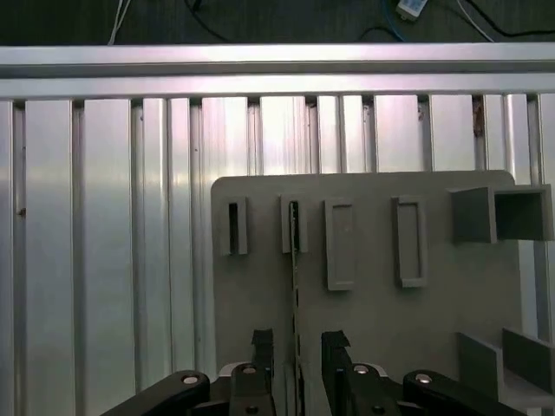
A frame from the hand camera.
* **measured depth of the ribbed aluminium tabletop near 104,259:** 23.0 centimeters.
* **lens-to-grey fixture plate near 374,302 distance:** 22.6 centimeters.
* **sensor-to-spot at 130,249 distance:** 23.0 centimeters.
